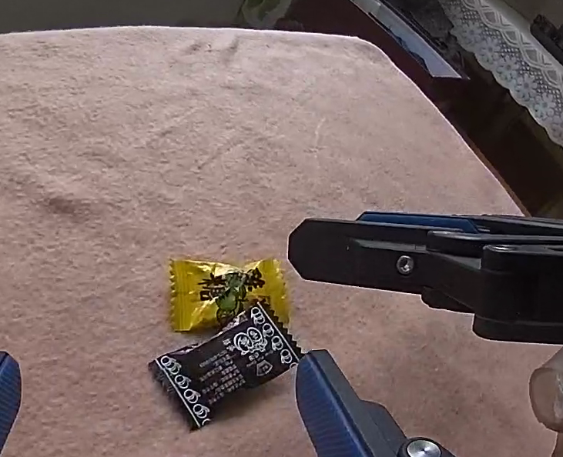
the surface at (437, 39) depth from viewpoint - 997 millimeters.
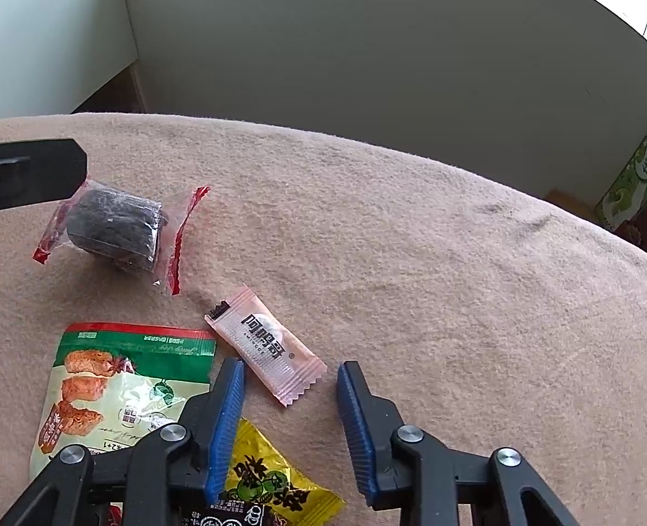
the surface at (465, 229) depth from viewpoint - 172 millimeters.
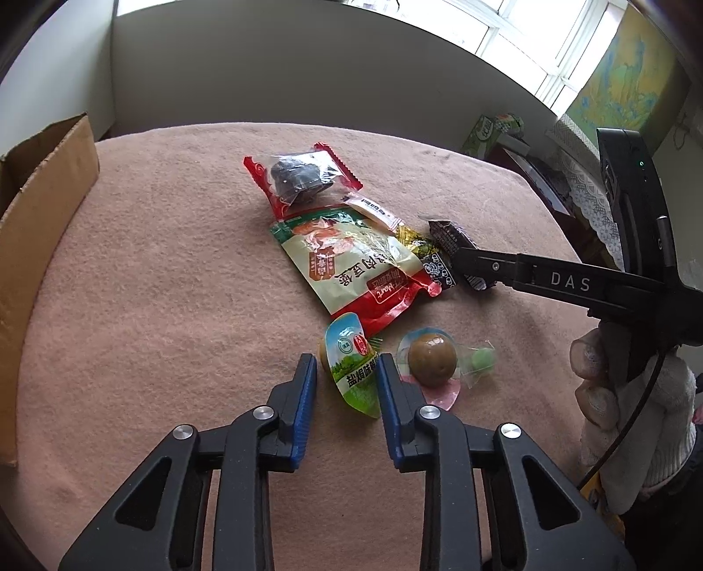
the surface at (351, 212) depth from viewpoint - 191 millimeters.
